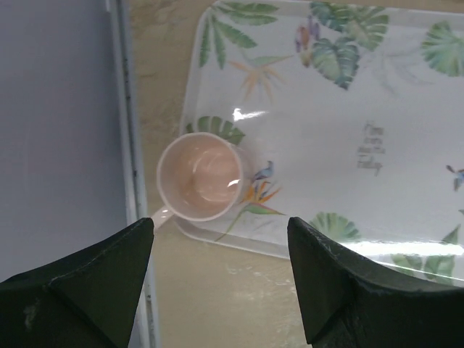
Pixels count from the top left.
- I want to know the distance between the gripper fingertips and the leaf-patterned tray at pixel (341,99). Roughly is fine. Tell me briefly.
- I estimate 0.26 m.
- can u tell if the cup at pixel (204,173) is left or right of gripper
Tell me briefly.
- Looks like left.
- Approach-axis distance from fingertips to the cup at pixel (204,173), please. Roughly is fine. Tell me briefly.
- 0.17 m.
